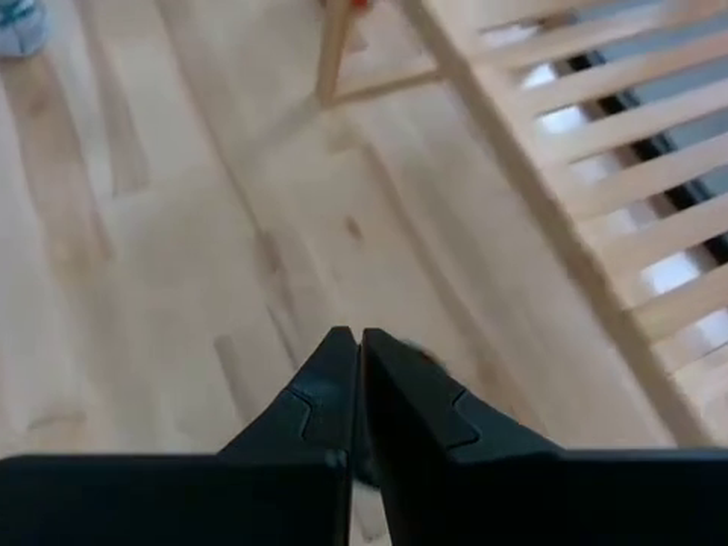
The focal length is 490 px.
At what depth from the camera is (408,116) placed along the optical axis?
0.434 m

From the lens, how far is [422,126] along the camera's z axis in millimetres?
432

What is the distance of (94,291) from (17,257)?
61 millimetres

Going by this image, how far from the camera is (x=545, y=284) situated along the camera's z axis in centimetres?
39.6

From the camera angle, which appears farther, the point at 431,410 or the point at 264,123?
the point at 264,123

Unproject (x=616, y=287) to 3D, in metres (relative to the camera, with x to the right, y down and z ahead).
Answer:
(0.100, 0.006, 0.204)

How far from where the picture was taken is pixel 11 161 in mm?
347

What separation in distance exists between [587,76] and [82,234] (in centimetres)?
33.0

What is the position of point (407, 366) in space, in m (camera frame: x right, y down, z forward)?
(0.007, 0.016, 0.085)

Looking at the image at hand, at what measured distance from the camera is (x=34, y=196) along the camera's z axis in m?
0.340

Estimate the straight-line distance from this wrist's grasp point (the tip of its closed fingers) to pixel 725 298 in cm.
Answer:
17.9

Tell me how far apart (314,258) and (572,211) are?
197 mm

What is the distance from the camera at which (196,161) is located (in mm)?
377

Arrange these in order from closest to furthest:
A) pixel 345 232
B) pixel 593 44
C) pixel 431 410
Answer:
pixel 431 410 → pixel 593 44 → pixel 345 232

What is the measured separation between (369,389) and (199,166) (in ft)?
1.077

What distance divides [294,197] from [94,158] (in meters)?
0.157

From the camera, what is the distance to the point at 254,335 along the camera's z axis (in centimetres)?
33.6

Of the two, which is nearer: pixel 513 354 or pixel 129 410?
pixel 129 410

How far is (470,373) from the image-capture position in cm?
35.6

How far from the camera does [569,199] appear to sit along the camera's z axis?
216 millimetres

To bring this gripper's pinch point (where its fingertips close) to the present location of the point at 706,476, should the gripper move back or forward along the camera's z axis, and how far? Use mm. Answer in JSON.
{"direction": "back", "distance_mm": 73}

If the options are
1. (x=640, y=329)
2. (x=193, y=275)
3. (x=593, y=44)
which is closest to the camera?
(x=640, y=329)

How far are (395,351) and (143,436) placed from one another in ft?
0.871

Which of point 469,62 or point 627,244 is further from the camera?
point 469,62

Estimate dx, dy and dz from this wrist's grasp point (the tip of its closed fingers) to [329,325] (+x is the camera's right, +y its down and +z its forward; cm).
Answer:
(-2.6, 1.9, 24.0)

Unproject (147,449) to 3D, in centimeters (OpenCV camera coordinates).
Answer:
(-13.4, 11.0, 29.5)

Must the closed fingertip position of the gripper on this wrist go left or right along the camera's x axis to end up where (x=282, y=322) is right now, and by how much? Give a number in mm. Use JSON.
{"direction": "left", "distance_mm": 58}
